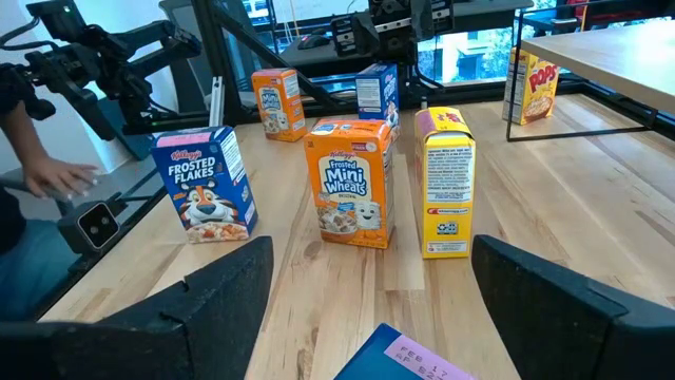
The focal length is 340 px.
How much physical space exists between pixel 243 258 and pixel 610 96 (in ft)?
2.49

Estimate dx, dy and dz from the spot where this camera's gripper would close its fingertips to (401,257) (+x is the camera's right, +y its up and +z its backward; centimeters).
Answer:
(4.5, -4.7, -22.8)

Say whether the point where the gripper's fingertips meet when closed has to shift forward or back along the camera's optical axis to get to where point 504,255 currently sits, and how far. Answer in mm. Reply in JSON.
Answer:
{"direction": "back", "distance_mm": 22}

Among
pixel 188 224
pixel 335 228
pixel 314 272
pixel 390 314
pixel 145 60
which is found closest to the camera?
pixel 390 314

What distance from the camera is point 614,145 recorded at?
479 millimetres

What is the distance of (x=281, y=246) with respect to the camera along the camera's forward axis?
0.37 m

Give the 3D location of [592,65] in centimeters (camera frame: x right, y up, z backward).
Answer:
(22.2, 11.1, -30.4)

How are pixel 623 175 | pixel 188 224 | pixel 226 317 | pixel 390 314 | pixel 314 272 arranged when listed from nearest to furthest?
pixel 226 317
pixel 390 314
pixel 314 272
pixel 188 224
pixel 623 175

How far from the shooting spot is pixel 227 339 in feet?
0.25

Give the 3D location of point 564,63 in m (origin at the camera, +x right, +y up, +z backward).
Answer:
(0.227, 0.130, -0.350)

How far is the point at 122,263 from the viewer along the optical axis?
0.38 meters

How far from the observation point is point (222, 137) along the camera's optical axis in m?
0.34

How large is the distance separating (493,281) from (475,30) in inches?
43.27

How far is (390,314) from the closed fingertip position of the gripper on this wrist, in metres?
0.19

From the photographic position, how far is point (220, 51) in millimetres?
699

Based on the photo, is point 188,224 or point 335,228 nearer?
point 335,228

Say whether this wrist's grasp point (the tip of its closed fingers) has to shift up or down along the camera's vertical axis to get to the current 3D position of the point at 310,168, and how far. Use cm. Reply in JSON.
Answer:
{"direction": "up", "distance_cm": 4.0}

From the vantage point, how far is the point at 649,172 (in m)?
0.41

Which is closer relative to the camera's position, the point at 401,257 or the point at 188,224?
the point at 401,257

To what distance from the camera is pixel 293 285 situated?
0.32 m

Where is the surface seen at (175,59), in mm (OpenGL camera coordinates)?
(-438, 338, -881)

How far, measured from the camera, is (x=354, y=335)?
266 mm

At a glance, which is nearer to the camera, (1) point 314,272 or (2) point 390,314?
(2) point 390,314

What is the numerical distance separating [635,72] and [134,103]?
35.61 inches

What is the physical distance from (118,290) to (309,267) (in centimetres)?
19.5

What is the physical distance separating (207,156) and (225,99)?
458 millimetres
